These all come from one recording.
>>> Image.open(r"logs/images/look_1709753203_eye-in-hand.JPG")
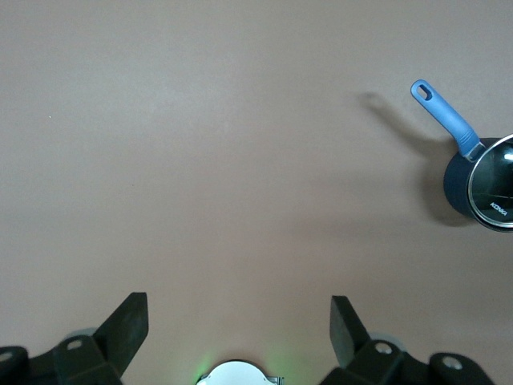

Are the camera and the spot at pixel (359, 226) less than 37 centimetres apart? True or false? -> false
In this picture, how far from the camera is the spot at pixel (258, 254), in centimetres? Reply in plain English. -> It's 65.3 centimetres away.
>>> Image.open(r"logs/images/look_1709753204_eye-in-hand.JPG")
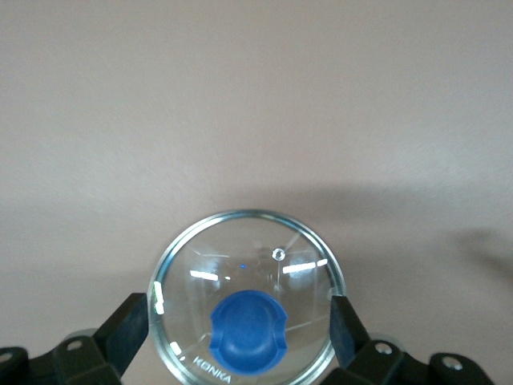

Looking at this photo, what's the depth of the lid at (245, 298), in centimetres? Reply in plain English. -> It's about 22.3 centimetres away.
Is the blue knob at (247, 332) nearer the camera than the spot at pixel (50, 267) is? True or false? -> true
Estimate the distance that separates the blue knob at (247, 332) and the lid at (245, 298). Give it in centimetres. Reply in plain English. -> It's about 2.4 centimetres.
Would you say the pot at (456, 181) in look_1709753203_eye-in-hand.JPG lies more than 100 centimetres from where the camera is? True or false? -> false
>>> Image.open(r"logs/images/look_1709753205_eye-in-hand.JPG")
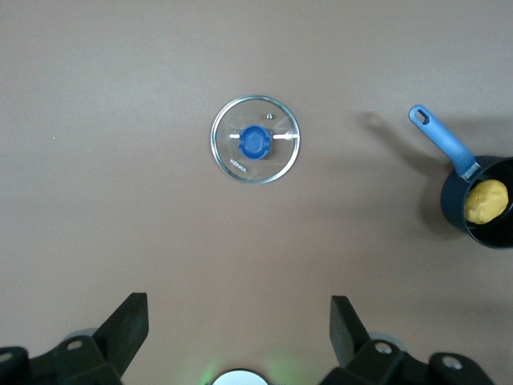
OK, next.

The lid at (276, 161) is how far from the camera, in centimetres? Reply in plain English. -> I'd say 62.2 centimetres.
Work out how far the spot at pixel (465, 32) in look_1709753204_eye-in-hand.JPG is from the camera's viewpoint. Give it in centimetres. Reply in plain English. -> Approximately 28.7 centimetres.
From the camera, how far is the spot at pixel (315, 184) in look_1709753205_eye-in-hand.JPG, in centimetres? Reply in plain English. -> 63.1 centimetres from the camera.
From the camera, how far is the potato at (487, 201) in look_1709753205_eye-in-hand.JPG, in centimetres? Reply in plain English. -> Around 57.8 centimetres.
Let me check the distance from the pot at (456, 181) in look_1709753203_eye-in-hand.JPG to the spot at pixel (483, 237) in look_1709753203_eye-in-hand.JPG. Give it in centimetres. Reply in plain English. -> It comes to 16.4 centimetres.
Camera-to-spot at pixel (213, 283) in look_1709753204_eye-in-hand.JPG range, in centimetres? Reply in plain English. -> Maybe 27.5 centimetres.
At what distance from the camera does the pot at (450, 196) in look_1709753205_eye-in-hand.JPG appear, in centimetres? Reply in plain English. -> 59.2 centimetres, roughly.
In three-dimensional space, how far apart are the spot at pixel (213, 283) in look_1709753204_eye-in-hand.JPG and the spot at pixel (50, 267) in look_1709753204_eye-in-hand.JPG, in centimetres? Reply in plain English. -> My estimate is 14.4 centimetres.
